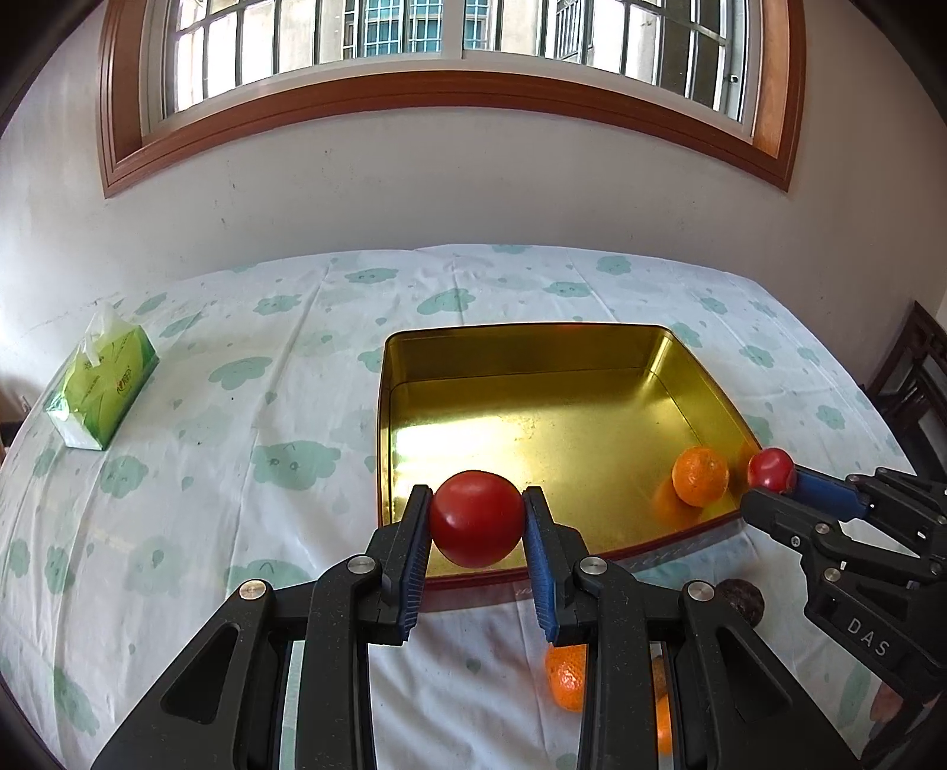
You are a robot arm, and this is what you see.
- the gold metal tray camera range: 0.270m
